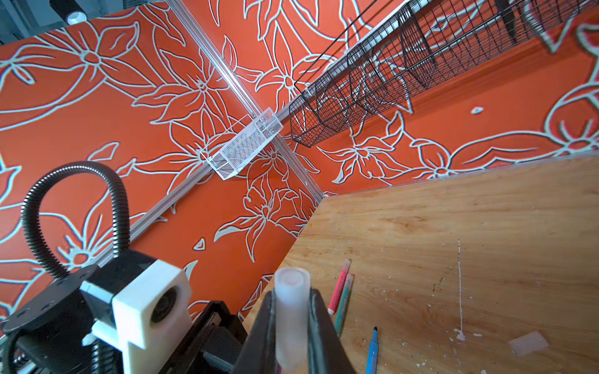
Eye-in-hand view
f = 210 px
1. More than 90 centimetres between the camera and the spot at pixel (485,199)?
No.
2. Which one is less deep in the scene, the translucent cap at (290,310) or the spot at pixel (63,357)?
Going with the translucent cap at (290,310).
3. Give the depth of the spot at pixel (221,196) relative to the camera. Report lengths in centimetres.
75.3 centimetres.
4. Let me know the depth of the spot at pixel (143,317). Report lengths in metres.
About 0.107 metres.
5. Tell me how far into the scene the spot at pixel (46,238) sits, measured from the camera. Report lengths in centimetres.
Depth: 50.4 centimetres.
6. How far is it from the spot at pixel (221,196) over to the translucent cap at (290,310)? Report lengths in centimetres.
roughly 72.0 centimetres
